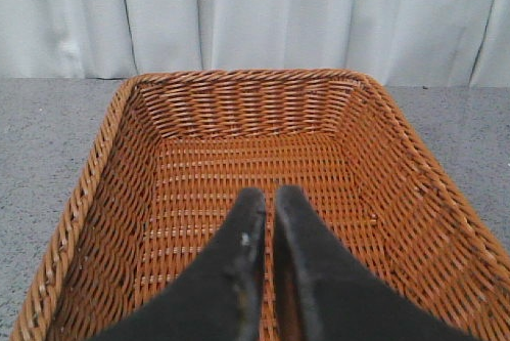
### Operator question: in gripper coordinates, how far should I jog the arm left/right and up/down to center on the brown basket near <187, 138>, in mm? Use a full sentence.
The sideways and vertical offset from the gripper's axis to the brown basket near <187, 138> is 73 mm left and 131 mm down.

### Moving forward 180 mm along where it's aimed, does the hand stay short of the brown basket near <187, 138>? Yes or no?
Yes

